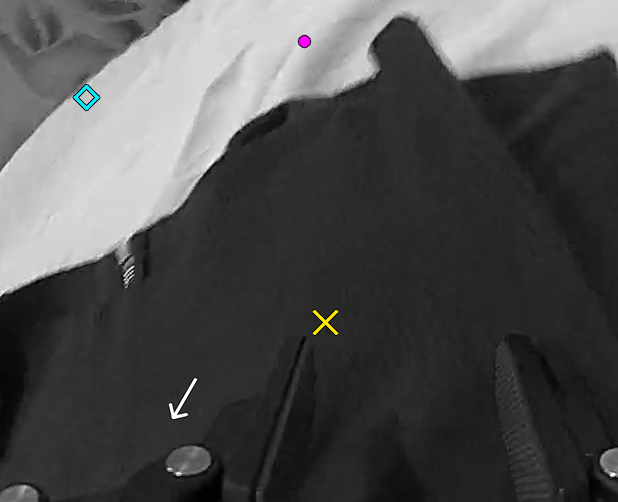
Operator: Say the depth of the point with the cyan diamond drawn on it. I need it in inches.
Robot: 18.1
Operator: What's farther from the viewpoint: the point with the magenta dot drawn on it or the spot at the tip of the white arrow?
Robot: point with the magenta dot drawn on it
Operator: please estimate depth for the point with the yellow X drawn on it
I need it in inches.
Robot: 6.9
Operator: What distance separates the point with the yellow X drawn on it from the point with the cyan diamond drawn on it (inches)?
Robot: 14.8
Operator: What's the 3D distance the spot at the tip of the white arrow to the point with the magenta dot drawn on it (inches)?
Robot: 7.0
